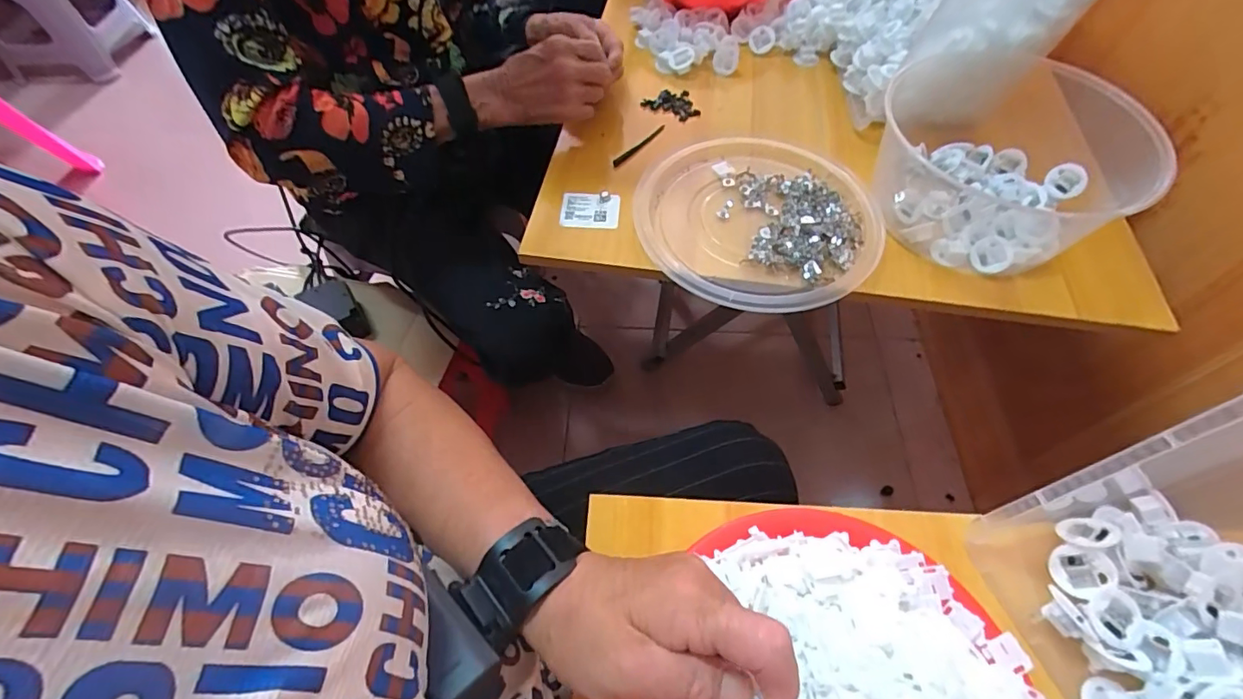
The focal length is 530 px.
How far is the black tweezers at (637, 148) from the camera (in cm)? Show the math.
Edge pixels: (612, 166), (665, 126)
True span across the line of sight ≈ 7.5 cm
Span in the image = √((665 - 612)² + (166 - 126)²) = 66 px
Distance = focal length · true span / span in the image = 530 · 7.5 / 66 = 60.2 cm
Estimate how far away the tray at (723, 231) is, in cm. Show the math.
Edge pixels: (634, 225), (884, 225)
True span across the line of sight ≈ 24.6 cm
Span in the image = 884 - 634 = 250 px
Distance = focal length · true span / span in the image = 530 · 24.6 / 250 = 52.2 cm
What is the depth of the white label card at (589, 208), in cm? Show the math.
Edge pixels: (560, 208), (619, 211)
True span across the line of sight ≈ 6.0 cm
Span in the image = √((619 - 560)² + (211 - 208)²) = 59 px
Distance = focal length · true span / span in the image = 530 · 6.0 / 59 = 53.9 cm
